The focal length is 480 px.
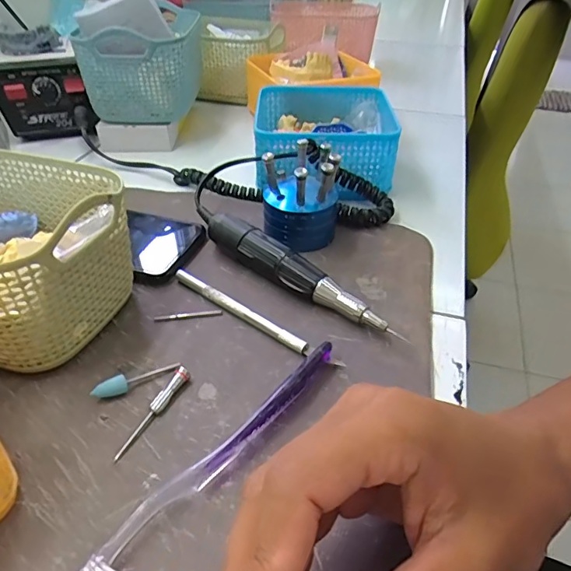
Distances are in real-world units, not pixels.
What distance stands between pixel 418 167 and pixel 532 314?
4.140 ft

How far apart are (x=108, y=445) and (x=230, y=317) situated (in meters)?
0.110

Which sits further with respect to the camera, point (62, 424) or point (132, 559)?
point (62, 424)

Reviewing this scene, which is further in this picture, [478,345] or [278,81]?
[478,345]

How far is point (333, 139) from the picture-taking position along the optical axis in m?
0.416

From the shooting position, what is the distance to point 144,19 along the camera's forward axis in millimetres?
486

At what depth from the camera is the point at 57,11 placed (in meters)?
0.685

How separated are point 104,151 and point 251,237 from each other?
0.267 meters

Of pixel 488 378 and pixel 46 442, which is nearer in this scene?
pixel 46 442

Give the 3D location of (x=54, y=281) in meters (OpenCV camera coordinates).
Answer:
(-0.118, -0.002, 0.245)

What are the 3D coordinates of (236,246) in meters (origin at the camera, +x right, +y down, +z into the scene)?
(-0.036, -0.028, 0.351)

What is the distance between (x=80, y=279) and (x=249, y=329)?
0.105 m

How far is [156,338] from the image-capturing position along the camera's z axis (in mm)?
304

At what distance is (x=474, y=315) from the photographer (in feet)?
5.115

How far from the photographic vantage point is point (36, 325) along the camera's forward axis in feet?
0.820

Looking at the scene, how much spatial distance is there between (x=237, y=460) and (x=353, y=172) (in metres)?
0.281

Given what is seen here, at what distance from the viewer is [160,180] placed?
1.564 ft

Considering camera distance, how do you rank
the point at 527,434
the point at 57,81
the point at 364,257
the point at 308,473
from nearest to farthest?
the point at 308,473
the point at 527,434
the point at 364,257
the point at 57,81

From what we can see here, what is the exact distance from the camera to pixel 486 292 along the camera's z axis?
1553 mm

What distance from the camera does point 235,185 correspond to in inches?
17.44

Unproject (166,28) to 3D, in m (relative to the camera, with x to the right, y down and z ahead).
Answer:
(-0.128, -0.276, 0.516)

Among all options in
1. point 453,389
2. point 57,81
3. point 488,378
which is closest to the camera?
point 453,389

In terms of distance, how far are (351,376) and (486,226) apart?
1.181 meters
